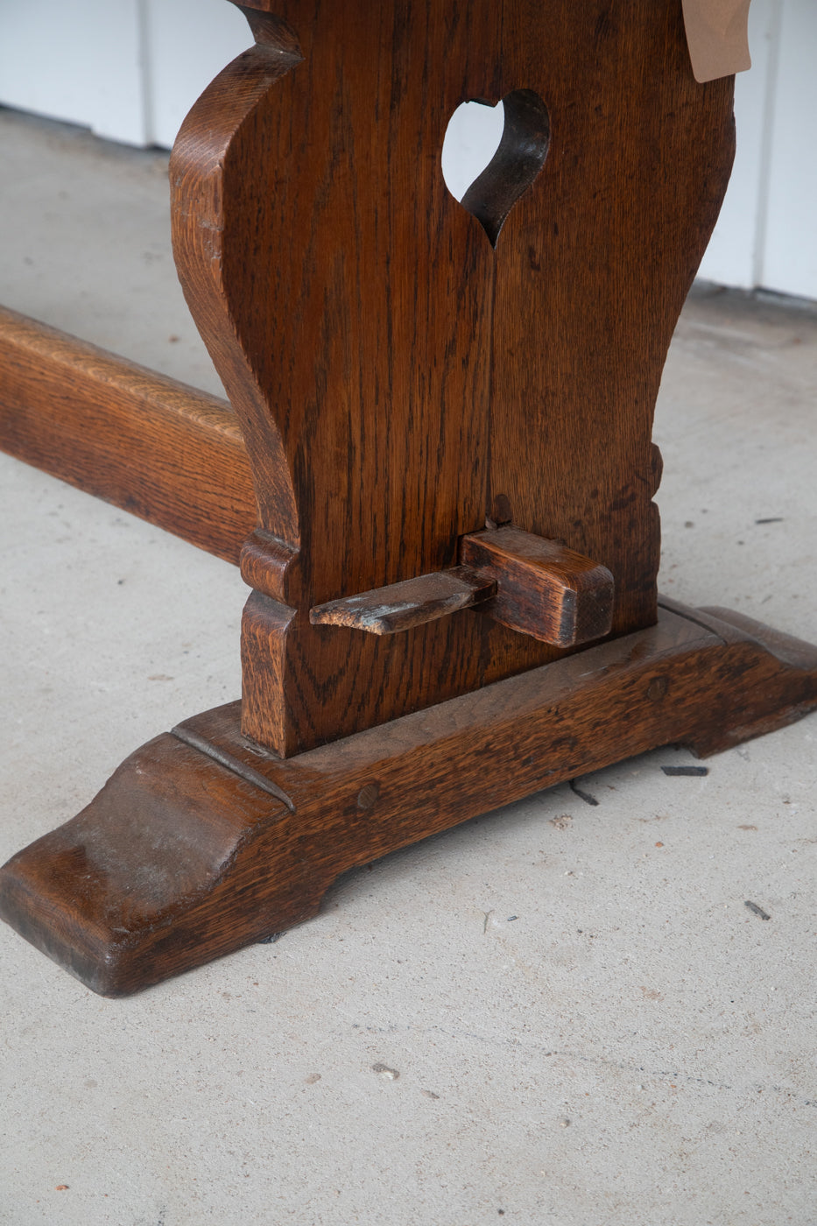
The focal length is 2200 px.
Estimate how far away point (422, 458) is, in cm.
157.0
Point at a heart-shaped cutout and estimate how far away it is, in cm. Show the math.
Position in the image: (496, 155)
Endpoints: (474, 216), (519, 89)
Span in the image = sqrt((519 - 474)**2 + (216 - 89)**2) = 135 px
True span ~ 9.5 cm
Depth = focal length * true span / span in the image = 2200 * 9.5 / 135 = 154.8 cm
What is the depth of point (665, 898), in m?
1.633
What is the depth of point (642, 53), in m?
1.576
